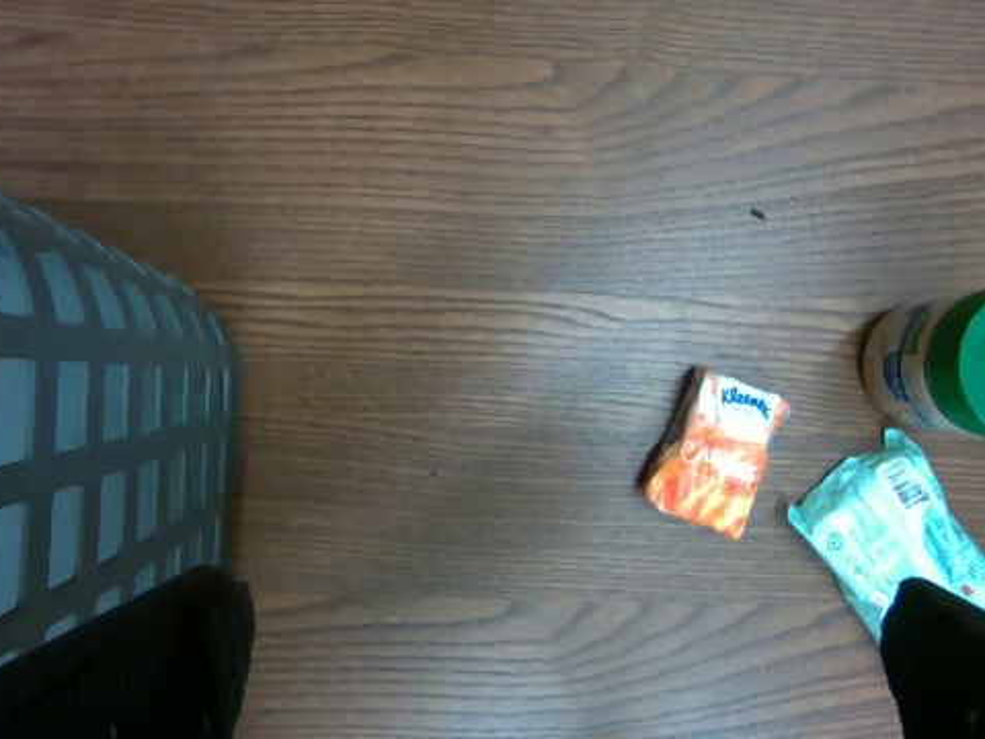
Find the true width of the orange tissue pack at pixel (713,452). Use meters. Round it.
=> 0.05 meters.
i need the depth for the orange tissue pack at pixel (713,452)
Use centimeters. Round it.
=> 33 centimeters.
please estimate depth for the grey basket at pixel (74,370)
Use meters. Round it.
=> 0.19 meters.
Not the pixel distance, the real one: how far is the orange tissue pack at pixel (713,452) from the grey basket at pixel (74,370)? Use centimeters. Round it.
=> 26 centimeters.
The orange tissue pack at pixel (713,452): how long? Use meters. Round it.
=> 0.07 meters.
